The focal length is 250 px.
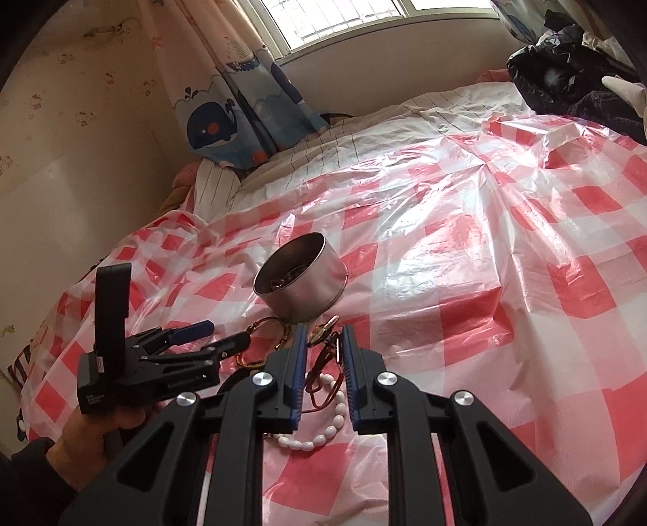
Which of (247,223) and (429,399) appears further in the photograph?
(247,223)

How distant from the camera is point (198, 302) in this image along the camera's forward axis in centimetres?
32.8

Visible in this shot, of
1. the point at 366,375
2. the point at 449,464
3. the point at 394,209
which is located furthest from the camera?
the point at 394,209

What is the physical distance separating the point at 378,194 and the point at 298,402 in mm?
357

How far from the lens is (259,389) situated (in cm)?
7.1

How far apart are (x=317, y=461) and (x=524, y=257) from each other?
0.20 m

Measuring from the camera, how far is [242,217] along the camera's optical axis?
1.876 ft

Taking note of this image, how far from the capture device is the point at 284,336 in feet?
0.82

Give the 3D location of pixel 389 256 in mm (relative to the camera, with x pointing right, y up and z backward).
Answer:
(66, 15, -250)

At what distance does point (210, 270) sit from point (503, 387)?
1.509 feet

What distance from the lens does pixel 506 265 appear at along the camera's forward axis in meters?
0.15

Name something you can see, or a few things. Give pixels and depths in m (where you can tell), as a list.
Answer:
- red cord bracelet (319, 364)
- window (344, 20)
- whale curtain (218, 121): 0.840 m

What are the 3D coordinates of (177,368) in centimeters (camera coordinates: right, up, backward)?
(-10.8, -7.1, -14.9)

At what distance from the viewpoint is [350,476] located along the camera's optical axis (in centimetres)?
11.4

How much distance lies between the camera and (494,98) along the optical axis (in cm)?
50.8

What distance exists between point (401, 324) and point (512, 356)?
0.09m

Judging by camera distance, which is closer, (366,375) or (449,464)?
(449,464)

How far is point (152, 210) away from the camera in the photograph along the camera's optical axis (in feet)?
3.22
